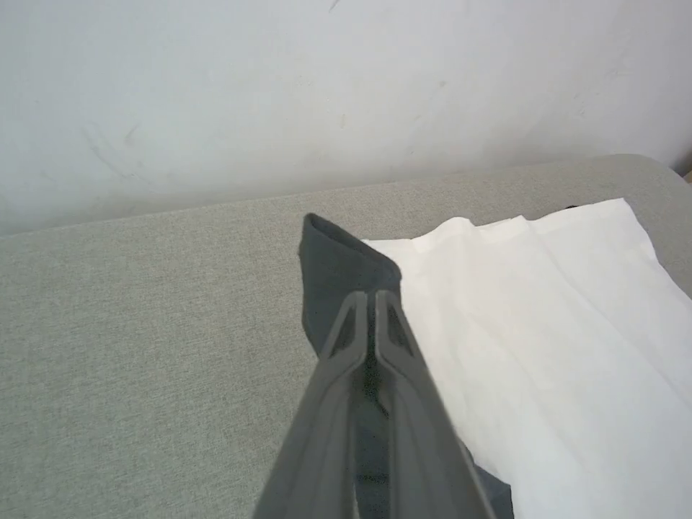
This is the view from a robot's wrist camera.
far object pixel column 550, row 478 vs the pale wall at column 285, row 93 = pale wall at column 285, row 93
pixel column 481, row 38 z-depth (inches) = 14.3
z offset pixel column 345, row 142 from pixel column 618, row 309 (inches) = 5.1
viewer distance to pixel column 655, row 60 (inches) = 16.9
